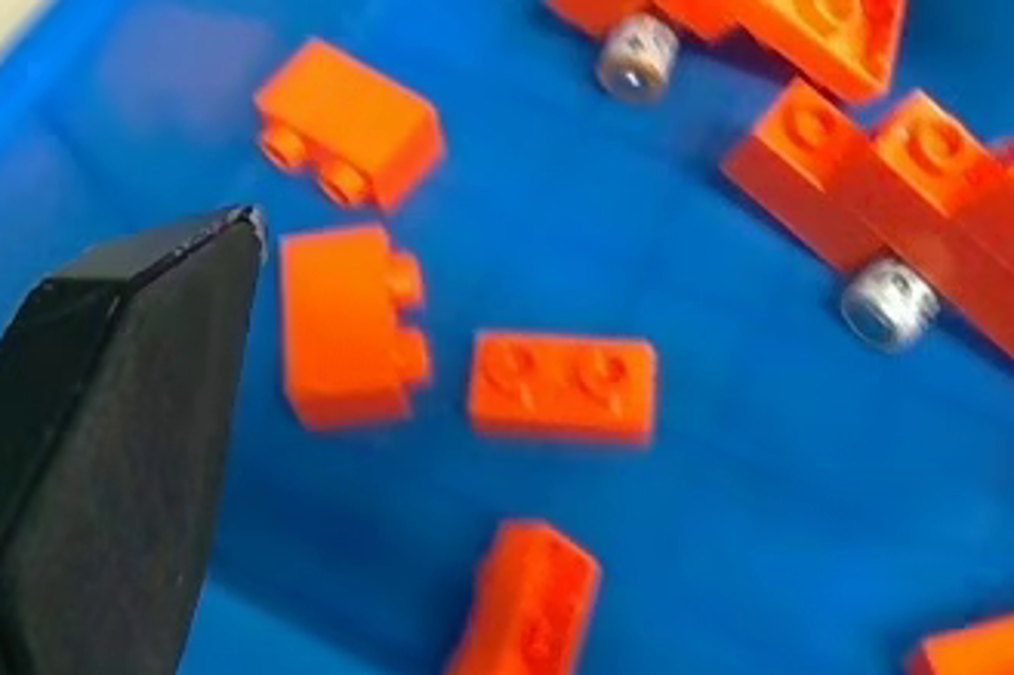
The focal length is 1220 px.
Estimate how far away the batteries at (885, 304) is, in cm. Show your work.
Real size ≈ 1.5 cm
Edge pixels: (856, 275), (919, 338)
Size in the image = √((919 − 856)² + (338 − 275)²) = 89 px
Depth = focal length × real size / size in the image = 1220 × 1.5 / 89 = 20.6 cm
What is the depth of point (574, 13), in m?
0.24
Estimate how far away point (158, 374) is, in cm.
7.9
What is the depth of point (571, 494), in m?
0.20
